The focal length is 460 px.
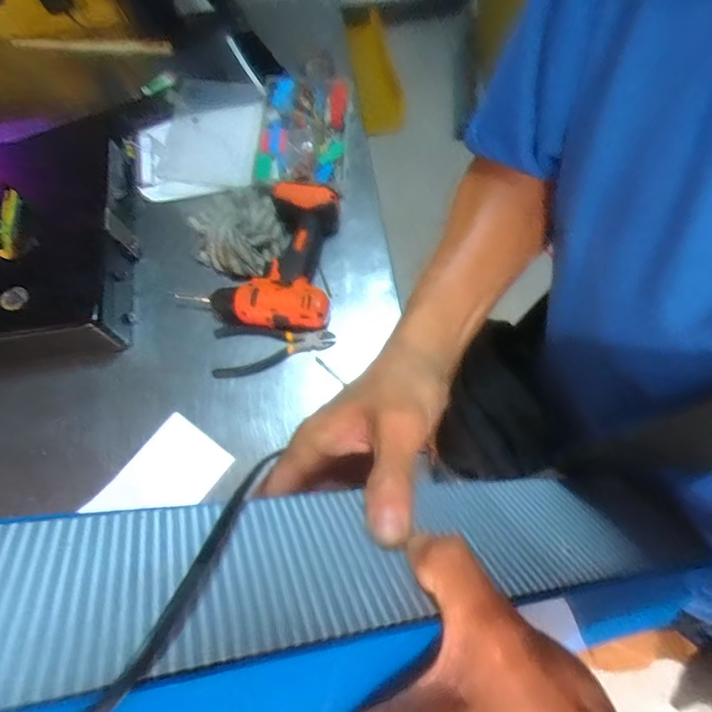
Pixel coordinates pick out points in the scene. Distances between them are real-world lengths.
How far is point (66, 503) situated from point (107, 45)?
0.754 metres

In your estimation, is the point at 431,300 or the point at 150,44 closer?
the point at 431,300

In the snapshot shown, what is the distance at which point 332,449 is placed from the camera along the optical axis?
246 mm

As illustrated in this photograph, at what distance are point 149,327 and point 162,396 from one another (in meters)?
0.095

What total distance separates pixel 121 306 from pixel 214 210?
182 mm

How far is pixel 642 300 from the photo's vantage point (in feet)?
0.714

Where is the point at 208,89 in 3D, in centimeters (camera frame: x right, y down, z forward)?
(-23.1, -41.9, 72.4)

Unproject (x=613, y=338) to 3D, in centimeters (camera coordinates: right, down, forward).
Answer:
(14.0, -1.0, 25.1)

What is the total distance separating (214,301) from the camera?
0.601 metres

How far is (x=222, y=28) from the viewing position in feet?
2.692

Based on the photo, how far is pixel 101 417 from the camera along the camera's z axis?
0.569 m

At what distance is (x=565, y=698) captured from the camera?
159 millimetres

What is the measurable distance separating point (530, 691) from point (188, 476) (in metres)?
0.451

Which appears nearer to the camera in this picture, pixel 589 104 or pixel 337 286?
pixel 589 104

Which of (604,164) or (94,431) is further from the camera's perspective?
(94,431)

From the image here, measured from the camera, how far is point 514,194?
313 millimetres

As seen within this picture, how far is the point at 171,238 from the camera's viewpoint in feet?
2.157

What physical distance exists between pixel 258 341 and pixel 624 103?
0.458 meters

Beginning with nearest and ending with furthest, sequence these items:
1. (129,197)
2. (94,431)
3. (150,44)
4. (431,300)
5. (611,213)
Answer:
(611,213) → (431,300) → (94,431) → (129,197) → (150,44)

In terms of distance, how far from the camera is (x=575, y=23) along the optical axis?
225mm

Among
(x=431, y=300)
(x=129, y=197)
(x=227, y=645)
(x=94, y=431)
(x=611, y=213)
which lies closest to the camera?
(x=227, y=645)

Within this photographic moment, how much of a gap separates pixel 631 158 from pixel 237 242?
0.495 m

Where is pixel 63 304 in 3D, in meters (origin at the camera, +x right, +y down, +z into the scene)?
(-0.339, -0.060, 0.534)
